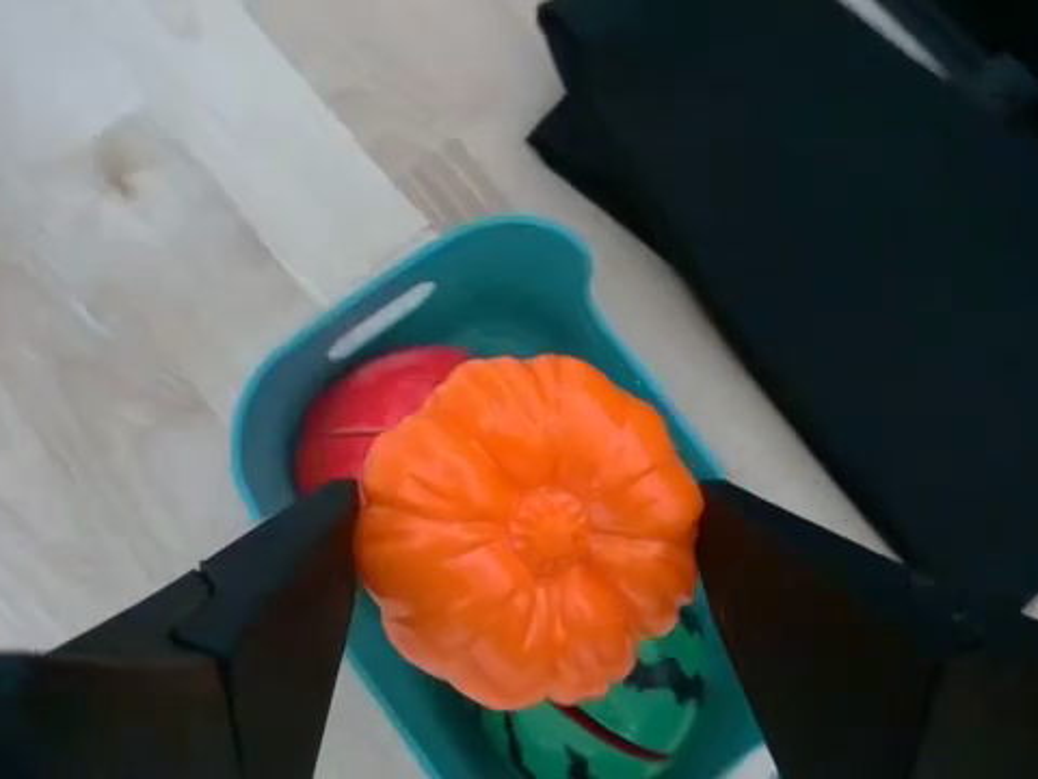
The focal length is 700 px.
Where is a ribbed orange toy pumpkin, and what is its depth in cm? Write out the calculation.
Location: (533, 500)
Edges: (398, 646), (660, 419)
Size in pixels = sqrt((660 - 398)^2 + (646 - 419)^2) = 347 px
Actual size ≈ 5.0 cm
Depth = focal length * actual size / size in pixels = 700 * 5.0 / 347 = 10.1 cm
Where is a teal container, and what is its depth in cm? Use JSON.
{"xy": [489, 293], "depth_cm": 20.2}
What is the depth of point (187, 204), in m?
0.24
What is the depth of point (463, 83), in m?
0.25
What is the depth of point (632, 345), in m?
0.24
